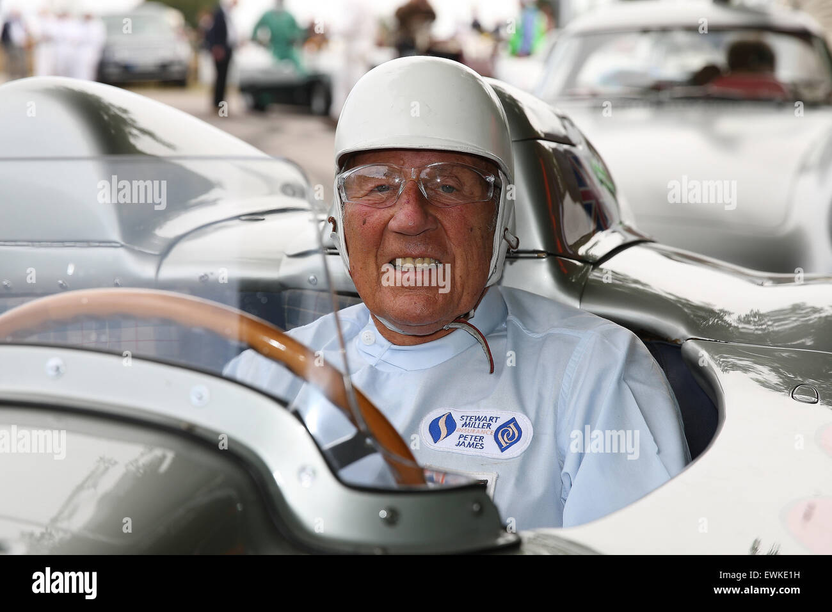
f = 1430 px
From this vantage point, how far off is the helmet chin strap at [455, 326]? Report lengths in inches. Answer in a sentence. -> The helmet chin strap at [455, 326] is at a depth of 56.9 inches.
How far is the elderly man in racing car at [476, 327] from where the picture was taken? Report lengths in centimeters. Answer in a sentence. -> The z-distance from the camera to the elderly man in racing car at [476, 327] is 146.6 centimeters.
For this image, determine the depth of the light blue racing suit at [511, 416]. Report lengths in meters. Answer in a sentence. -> From where the picture was taken, the light blue racing suit at [511, 416] is about 1.379 meters away.
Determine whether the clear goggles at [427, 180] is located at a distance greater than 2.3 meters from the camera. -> Nope
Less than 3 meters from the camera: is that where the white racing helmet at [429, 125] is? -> Yep
